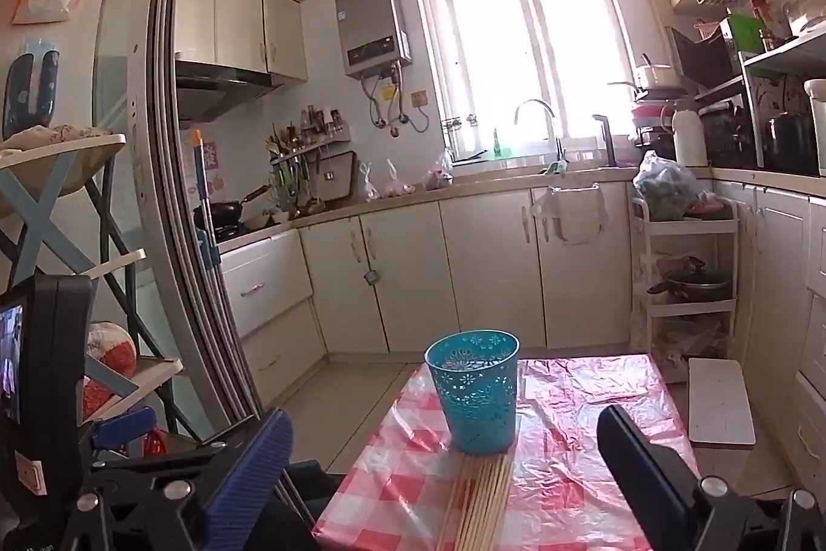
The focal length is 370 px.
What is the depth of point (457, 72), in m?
1.771
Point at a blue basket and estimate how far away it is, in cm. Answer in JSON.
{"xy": [473, 425], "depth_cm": 50.3}
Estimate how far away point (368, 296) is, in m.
1.690
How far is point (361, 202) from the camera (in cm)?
195.4
